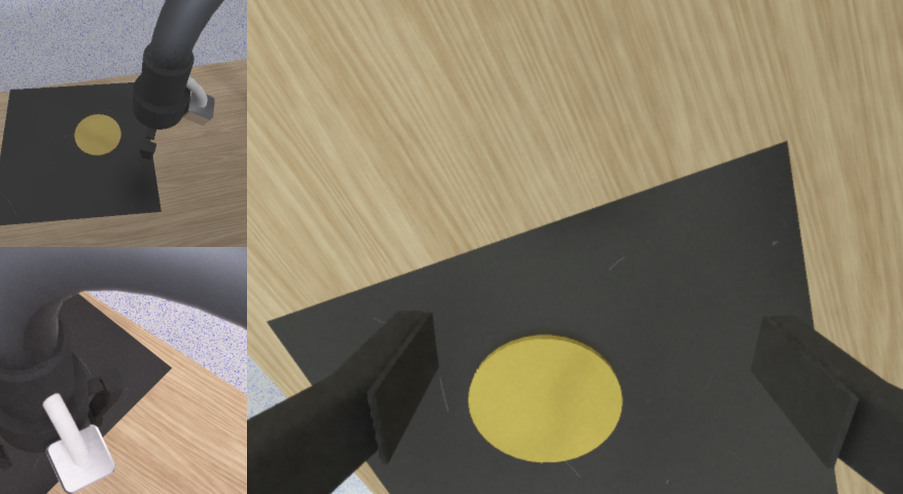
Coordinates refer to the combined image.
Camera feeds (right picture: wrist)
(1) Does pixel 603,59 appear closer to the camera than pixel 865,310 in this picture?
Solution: Yes
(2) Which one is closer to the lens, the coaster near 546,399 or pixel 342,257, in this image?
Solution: Pixel 342,257
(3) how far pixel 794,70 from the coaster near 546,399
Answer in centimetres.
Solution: Approx. 23.0 cm
